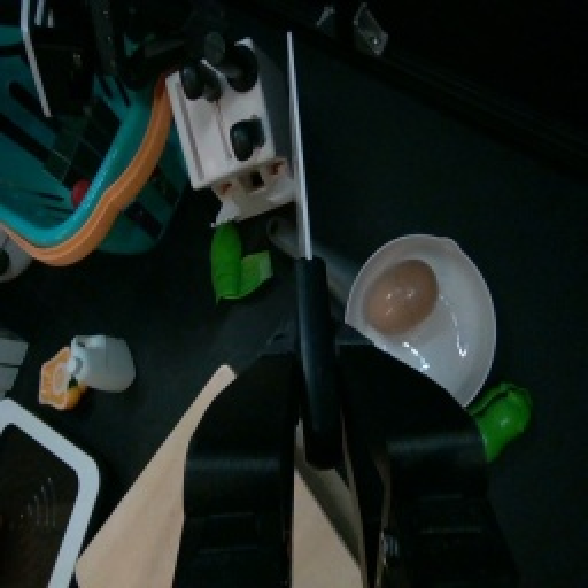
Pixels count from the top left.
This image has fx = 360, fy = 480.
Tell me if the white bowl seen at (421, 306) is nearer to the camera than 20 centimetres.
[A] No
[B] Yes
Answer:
A
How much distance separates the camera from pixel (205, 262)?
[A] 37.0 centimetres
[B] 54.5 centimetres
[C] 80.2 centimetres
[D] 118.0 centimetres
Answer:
A
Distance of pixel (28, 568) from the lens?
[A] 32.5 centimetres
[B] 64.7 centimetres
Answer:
A
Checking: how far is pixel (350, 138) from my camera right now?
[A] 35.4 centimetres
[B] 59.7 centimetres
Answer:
A
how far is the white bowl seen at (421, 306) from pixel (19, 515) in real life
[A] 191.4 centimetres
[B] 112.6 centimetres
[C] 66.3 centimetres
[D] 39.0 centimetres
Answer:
D
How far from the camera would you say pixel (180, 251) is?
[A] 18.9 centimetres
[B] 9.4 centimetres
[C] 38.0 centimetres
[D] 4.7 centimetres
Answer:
C
